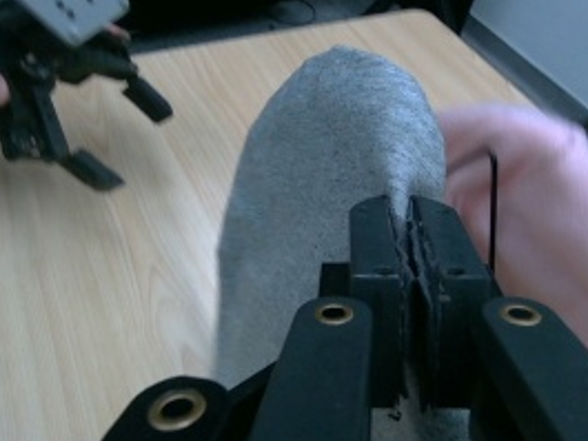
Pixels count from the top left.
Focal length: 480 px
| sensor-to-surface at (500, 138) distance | 227 mm |
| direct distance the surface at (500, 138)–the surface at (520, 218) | 43 mm |
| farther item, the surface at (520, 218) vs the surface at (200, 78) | the surface at (200, 78) |
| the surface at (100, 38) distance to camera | 374 mm |
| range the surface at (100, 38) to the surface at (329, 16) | 1528 mm |
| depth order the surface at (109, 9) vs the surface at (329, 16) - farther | the surface at (329, 16) |
